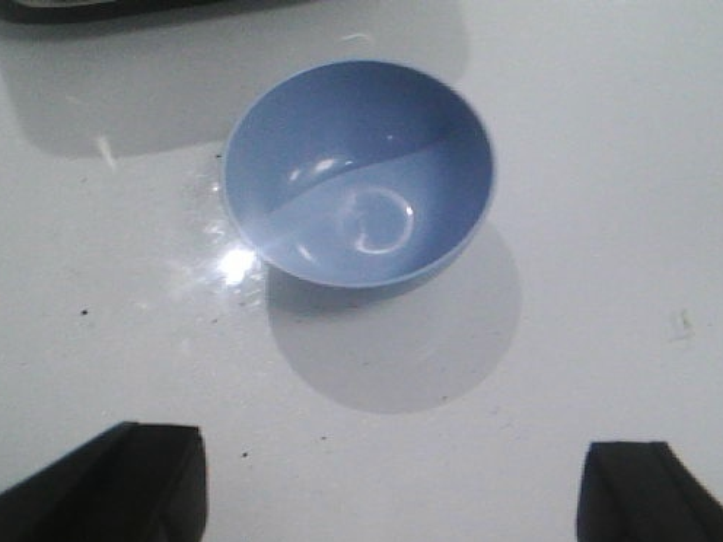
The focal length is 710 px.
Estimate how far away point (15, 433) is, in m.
0.349
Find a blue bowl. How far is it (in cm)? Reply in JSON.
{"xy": [360, 166], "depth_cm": 40.9}
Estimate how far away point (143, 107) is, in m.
0.433
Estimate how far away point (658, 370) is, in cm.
36.6
